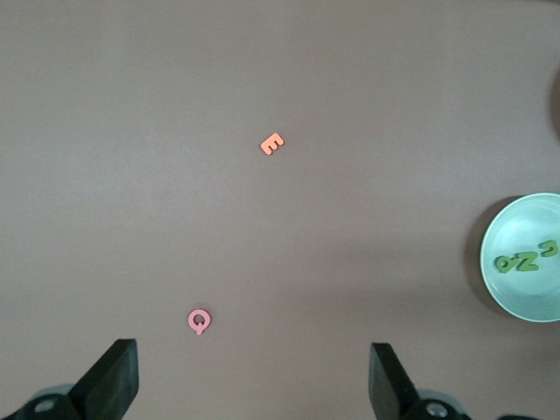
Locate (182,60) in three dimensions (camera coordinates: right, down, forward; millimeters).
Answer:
(-149, -228, 602)

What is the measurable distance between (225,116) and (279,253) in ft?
0.738

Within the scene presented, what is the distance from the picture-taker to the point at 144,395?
0.605m

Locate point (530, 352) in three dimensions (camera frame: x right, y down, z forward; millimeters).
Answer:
(402, 228, 626)

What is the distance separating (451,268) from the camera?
0.620 metres

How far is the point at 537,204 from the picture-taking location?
0.608 metres

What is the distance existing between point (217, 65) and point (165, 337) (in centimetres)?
42.5

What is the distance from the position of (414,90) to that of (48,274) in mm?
633

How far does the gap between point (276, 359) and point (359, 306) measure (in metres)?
0.154

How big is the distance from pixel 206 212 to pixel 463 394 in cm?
49.8

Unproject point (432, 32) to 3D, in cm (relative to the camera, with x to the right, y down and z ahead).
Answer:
(23.8, -27.8, 61.6)

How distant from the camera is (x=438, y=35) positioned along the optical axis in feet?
2.021

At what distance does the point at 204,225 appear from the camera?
0.605 meters

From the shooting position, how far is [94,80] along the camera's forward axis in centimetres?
59.7

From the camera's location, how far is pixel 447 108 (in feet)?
2.026

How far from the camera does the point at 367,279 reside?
0.615 meters

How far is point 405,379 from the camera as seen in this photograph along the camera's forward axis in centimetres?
12.1

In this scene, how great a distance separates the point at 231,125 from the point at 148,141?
0.424 ft
